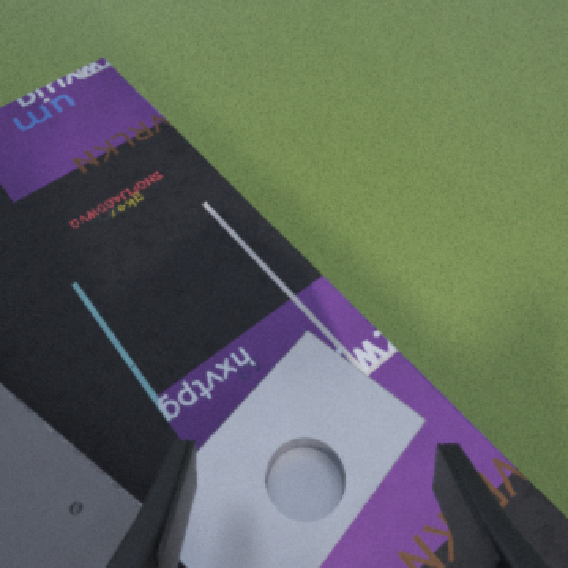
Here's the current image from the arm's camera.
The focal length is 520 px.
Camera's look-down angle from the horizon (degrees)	60
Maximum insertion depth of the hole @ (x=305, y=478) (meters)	0.017
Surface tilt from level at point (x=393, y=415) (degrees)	0
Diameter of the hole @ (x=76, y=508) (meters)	0.006
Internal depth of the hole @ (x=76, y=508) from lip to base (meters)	0.003
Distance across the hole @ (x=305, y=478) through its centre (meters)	0.032
